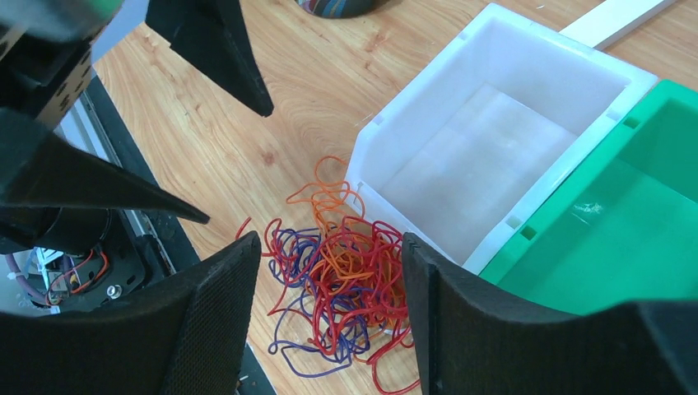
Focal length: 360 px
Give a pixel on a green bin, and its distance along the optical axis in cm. x=626, y=214, 25.5 cm
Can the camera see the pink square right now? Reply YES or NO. NO
